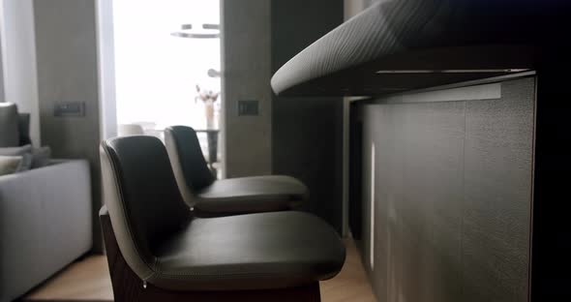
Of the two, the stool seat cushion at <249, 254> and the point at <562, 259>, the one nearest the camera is the point at <562, 259>.
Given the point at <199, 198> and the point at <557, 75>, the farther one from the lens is the point at <199, 198>.
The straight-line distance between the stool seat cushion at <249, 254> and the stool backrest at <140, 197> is 1.0 ft.
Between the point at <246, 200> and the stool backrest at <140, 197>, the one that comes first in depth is the stool backrest at <140, 197>.
